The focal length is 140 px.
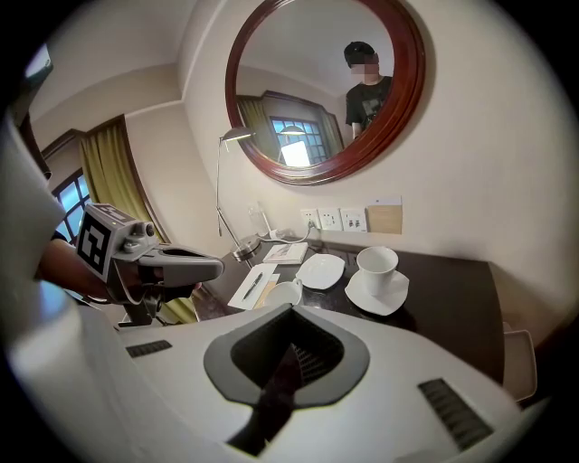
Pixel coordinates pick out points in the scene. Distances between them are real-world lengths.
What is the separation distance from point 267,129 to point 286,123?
10.7cm

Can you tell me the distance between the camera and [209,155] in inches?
36.83

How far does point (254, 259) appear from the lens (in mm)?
638

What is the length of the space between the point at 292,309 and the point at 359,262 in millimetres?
226

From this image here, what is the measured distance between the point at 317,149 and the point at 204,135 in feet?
3.313

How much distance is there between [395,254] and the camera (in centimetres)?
23.7

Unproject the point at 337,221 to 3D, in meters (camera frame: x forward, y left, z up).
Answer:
(0.485, -0.173, 0.046)

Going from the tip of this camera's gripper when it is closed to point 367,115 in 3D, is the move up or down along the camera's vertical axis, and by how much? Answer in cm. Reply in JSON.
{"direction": "up", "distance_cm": 34.2}

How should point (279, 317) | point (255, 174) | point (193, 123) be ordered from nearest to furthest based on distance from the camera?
point (279, 317), point (255, 174), point (193, 123)

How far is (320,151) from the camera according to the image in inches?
15.03

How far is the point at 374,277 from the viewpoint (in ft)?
0.761

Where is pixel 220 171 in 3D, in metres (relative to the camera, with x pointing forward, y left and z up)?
(0.943, 0.550, 0.487)

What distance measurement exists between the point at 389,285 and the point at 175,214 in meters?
1.439

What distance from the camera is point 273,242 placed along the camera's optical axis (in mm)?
724

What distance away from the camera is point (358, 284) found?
0.318 meters

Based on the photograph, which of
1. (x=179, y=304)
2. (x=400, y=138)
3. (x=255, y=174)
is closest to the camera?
(x=400, y=138)

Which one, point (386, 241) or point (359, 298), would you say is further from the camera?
point (386, 241)

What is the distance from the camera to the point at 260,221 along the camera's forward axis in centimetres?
81.9

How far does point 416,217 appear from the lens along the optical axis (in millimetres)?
297

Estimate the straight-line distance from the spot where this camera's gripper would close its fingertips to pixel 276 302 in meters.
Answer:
0.211

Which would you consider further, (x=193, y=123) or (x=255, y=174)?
(x=193, y=123)

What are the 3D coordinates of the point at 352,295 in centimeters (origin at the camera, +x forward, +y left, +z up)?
(29.8, -14.9, -14.9)

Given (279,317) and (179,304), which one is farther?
(179,304)

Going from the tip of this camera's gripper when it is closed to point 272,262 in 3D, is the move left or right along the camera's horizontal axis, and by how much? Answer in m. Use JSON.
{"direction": "left", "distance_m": 0.067}

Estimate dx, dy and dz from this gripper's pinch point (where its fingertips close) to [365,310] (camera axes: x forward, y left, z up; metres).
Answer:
(0.145, -0.170, -0.114)

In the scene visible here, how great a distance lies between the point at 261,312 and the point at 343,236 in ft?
1.558

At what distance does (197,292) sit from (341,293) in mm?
609
